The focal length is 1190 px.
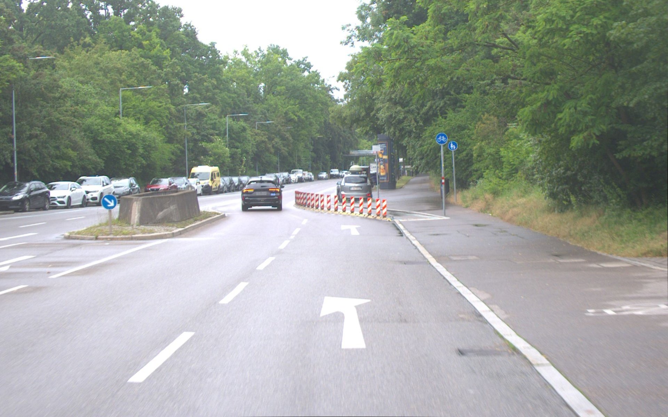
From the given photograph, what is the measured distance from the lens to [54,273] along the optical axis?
20078mm

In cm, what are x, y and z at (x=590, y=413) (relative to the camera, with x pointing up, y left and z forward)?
(-139, -173, 797)

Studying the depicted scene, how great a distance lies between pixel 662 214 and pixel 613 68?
344 centimetres

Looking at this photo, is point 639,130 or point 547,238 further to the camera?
point 547,238

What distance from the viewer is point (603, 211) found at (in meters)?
29.3

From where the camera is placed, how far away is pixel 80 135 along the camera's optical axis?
7908cm

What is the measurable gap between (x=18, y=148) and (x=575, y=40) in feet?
150

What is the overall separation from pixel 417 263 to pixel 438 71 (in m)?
6.31

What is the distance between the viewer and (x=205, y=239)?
3093 cm

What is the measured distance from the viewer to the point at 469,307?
1480cm

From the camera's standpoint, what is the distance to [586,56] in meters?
26.5

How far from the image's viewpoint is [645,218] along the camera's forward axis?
26.6 m

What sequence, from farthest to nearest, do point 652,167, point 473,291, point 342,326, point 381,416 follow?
1. point 652,167
2. point 473,291
3. point 342,326
4. point 381,416

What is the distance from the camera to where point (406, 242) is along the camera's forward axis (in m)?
30.0

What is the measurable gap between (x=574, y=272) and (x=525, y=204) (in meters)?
17.8

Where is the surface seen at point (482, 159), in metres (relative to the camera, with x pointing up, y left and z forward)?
(1.97, -6.71, 53.05)

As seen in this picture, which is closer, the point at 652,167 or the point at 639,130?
the point at 639,130

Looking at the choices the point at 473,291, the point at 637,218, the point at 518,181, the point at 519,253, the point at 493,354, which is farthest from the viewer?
the point at 518,181

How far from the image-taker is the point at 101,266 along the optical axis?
21722mm

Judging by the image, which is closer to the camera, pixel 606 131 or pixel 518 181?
pixel 606 131

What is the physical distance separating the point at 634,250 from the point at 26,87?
4726cm

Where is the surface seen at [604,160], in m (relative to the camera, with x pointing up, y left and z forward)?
(1.05, -6.49, 28.38)

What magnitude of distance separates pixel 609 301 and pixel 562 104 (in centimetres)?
1236
